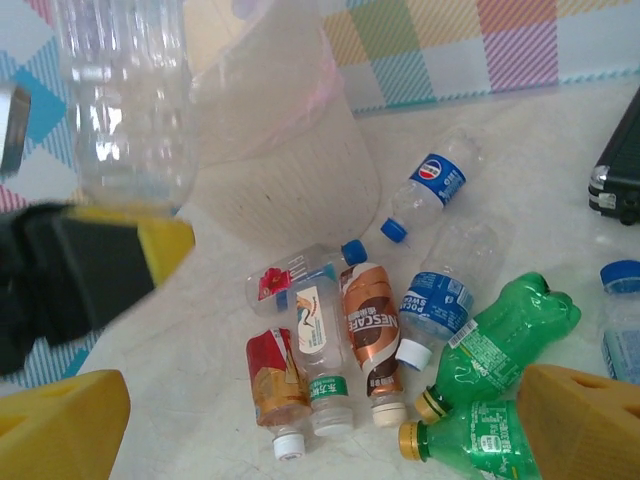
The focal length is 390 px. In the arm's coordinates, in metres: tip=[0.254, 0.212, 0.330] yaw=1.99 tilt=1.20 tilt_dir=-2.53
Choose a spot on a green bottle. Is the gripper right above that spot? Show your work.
Green bottle: pixel (485, 357)
Where the gripper would land: below the image
Error right in the image ≈ 0.026 m
Error up in the image ≈ 0.102 m
Image right, in the arm's axes = (cos(yaw), sin(yaw)) = (cos(1.99), sin(1.99)) = (-0.407, 0.913)
Image up, in the arm's axes = (-sin(yaw), cos(yaw)) = (-0.913, -0.407)
Move = error right · image right + error up · image up = 0.026 · (-0.407, 0.913) + 0.102 · (-0.913, -0.407) = (-0.104, -0.018) m
New position = tip + move = (0.254, 0.212) + (-0.104, -0.018) = (0.150, 0.194) m
Distance to move = √((-0.104)² + (-0.018)²) = 0.106 m
Lined up (within 0.02 m)? 0.106 ≥ 0.02, so no
